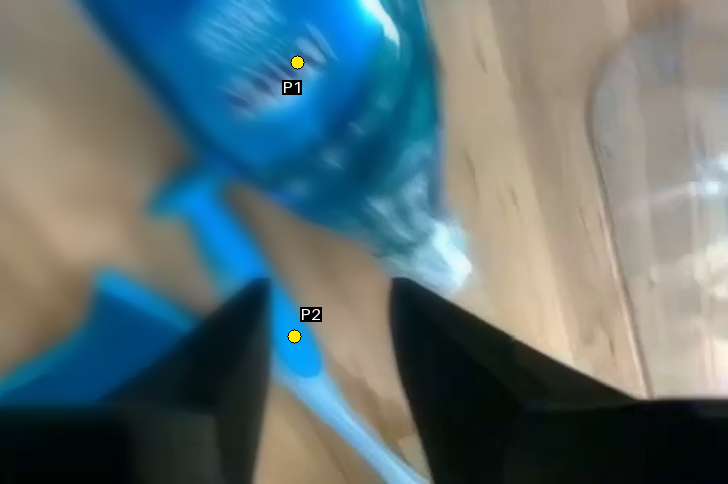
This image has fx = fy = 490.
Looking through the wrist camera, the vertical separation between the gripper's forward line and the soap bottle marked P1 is 4.9 centimetres up.
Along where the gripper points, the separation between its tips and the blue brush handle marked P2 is 6.2 centimetres.
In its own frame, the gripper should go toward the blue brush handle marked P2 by 1.0 centimetres to the left and 5.3 centimetres down.
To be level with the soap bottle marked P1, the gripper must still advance 1.8 centimetres.
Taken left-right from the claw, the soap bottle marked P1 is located 0.9 centimetres to the left.
